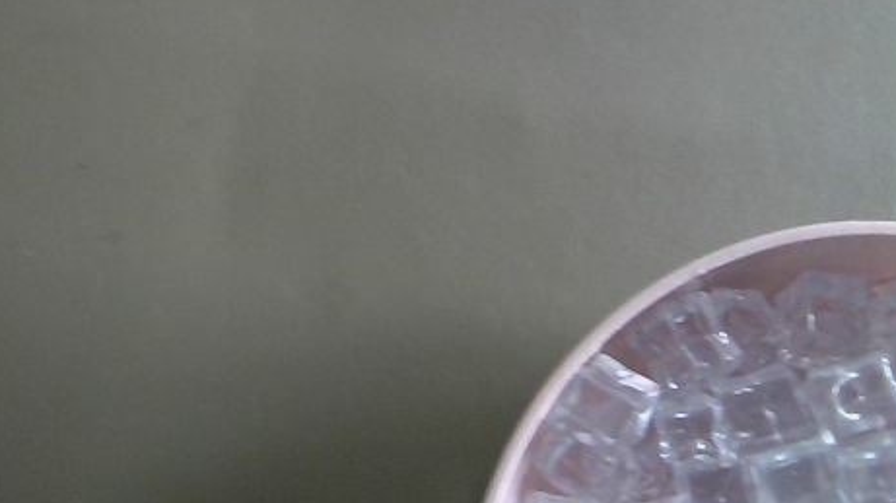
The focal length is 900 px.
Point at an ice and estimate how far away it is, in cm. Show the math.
Location: (825, 305)
Endpoints: (788, 323), (868, 306)
Size in the image = √((868 - 788)² + (323 - 306)²) = 82 px
True size ≈ 2.3 cm
Distance from the camera = focal length · true size / size in the image = 900 · 2.3 / 82 = 25.2 cm
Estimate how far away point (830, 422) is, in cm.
26.0
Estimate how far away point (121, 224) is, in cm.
32.1
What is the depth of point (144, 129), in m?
0.32
